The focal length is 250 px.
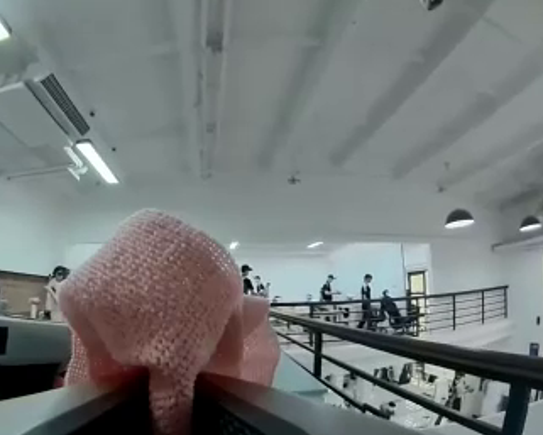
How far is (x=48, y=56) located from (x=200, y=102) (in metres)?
1.74

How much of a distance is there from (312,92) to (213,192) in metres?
2.47

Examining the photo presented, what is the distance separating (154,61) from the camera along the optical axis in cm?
230.8

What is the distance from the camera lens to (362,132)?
439.6 cm

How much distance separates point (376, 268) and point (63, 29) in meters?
6.62

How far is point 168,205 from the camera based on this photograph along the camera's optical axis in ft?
14.99

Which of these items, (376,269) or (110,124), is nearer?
(110,124)

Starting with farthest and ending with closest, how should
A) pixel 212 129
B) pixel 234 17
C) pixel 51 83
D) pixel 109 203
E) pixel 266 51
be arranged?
pixel 109 203 → pixel 212 129 → pixel 266 51 → pixel 234 17 → pixel 51 83

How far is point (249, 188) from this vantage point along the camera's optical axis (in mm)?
4991

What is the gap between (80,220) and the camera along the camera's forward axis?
4061 mm

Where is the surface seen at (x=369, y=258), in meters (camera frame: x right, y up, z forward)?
(2.202, -0.855, 5.882)

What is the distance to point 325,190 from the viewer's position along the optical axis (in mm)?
5343

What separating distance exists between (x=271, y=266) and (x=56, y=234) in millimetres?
4414

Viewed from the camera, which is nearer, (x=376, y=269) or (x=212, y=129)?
(x=212, y=129)

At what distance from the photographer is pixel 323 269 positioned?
18.448 ft

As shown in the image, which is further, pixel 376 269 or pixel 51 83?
pixel 376 269

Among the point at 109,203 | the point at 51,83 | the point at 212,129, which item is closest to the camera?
the point at 51,83

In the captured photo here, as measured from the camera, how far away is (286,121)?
3882 millimetres

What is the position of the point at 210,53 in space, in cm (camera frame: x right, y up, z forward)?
(-48.6, 161.2, 228.0)

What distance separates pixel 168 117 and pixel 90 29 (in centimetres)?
157.7

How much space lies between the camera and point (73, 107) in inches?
71.38

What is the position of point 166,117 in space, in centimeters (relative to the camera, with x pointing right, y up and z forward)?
(-133.4, 139.7, 318.9)

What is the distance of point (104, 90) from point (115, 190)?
2431mm
